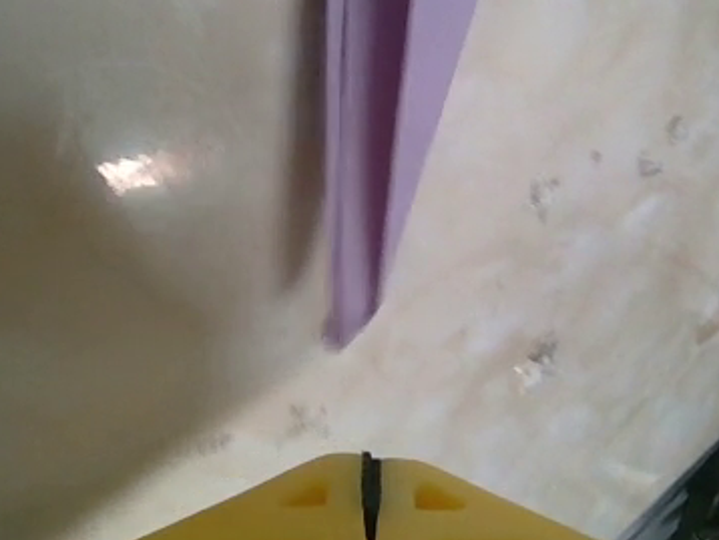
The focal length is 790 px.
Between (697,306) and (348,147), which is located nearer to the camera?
(348,147)

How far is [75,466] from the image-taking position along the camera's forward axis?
0.090m

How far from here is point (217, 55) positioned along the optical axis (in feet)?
0.260

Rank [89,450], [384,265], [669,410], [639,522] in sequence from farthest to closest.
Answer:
[639,522] > [669,410] > [384,265] > [89,450]

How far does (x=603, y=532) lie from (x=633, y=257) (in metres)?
0.107

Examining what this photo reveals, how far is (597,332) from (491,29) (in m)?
0.090

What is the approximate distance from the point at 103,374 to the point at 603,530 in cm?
19.6

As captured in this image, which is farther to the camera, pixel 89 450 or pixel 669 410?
pixel 669 410

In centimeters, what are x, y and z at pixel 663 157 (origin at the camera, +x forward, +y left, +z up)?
(16.3, -6.4, 2.3)

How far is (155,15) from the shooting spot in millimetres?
73

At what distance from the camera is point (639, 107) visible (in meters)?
0.146

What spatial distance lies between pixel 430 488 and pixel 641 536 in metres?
0.226

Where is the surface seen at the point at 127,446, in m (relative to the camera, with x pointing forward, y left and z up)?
(0.094, 0.027, -0.020)

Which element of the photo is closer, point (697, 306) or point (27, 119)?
point (27, 119)

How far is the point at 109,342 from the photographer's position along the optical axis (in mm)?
86

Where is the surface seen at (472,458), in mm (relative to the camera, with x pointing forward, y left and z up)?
(159, -22, -37)

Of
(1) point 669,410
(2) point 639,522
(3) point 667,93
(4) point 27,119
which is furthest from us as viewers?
(2) point 639,522

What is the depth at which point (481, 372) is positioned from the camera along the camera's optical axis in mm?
146

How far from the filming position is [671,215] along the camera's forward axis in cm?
17.9

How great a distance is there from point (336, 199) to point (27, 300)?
0.039 m

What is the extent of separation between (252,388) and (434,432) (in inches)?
1.95

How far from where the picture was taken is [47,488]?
8.8 centimetres

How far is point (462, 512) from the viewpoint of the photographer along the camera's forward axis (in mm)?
78
